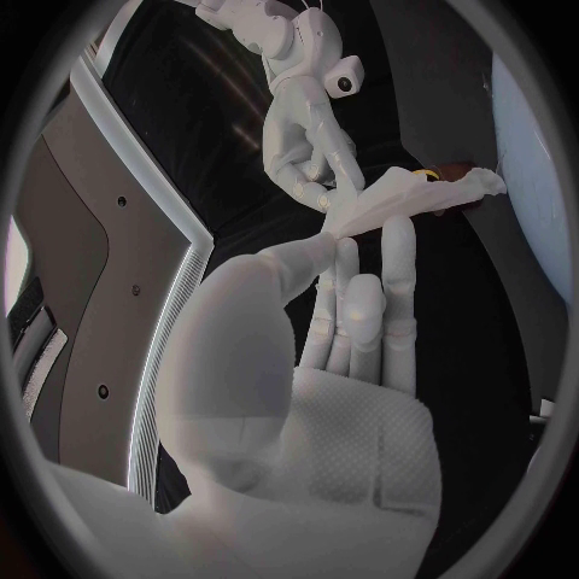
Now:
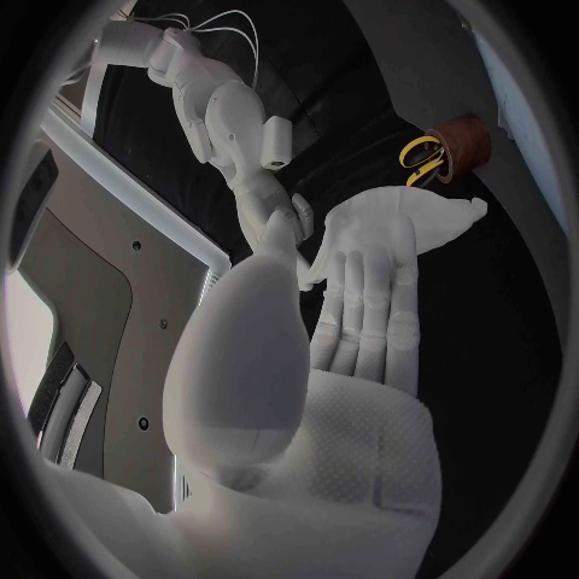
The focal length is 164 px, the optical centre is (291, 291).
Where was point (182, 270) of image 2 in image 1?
[164, 240]
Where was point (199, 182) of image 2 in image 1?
[197, 155]
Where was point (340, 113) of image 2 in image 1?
[348, 129]
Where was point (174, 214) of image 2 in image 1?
[165, 180]
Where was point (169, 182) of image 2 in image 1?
[167, 146]
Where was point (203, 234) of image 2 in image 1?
[190, 208]
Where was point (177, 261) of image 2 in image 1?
[160, 229]
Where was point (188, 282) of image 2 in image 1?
[168, 254]
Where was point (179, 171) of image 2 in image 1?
[179, 138]
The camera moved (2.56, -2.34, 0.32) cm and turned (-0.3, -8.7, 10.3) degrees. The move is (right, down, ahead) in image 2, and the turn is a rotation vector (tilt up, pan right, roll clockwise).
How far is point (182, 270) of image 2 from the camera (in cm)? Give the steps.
Match in image 1: (164, 240)
Lens distortion: too large to triangulate
Depth ≈ 125.9 cm
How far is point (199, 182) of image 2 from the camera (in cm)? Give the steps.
Match in image 1: (197, 155)
Lens distortion: too large to triangulate
Depth ≈ 107.3 cm
